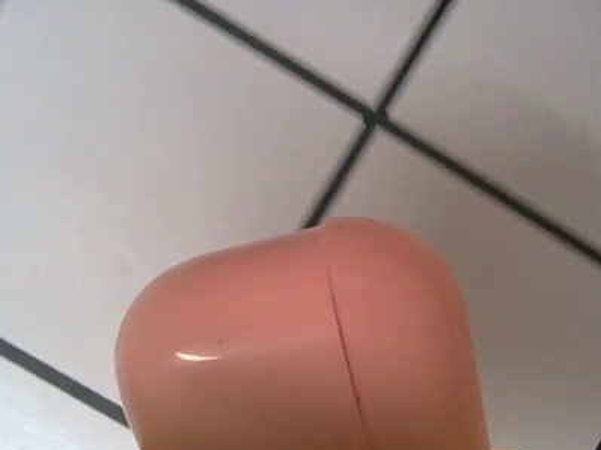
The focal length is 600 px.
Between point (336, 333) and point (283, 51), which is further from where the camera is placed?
point (283, 51)

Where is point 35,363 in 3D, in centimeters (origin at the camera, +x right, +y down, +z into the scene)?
(-6.7, 3.5, 15.1)

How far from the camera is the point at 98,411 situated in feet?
0.495

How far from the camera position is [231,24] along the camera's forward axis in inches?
6.22

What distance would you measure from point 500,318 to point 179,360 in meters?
0.111

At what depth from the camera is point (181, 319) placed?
6.9 cm

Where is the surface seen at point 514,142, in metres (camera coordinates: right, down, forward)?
(0.057, -0.022, 0.158)

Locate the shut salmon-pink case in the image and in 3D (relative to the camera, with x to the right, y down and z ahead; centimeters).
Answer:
[311, 401], at (0.1, 1.9, 6.4)

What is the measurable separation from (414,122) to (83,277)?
0.310ft

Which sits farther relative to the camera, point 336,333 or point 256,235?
point 256,235

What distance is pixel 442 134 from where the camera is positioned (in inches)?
6.21

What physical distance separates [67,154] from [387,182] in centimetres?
8.2

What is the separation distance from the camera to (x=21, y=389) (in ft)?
0.495

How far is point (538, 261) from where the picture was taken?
15.6cm

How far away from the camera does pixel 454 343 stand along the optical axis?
66 millimetres

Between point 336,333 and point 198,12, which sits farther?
point 198,12

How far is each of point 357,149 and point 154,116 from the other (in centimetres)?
5.3

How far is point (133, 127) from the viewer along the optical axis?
0.156 metres
